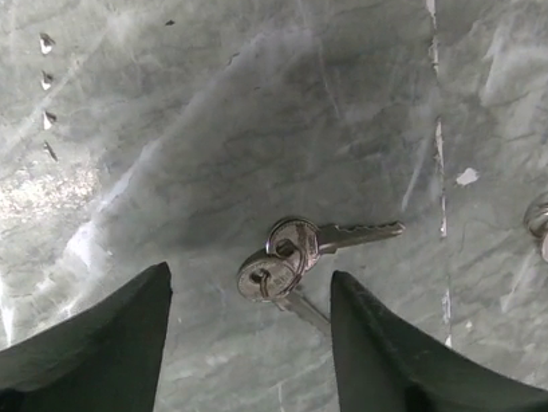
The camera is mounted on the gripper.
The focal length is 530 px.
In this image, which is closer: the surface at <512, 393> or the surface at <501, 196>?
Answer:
the surface at <512, 393>
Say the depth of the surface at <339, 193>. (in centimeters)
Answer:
16.4 cm
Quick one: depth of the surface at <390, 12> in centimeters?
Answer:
14.2 cm
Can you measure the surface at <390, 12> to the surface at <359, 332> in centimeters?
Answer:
8.8 cm
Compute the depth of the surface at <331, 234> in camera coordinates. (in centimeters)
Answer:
16.9 cm
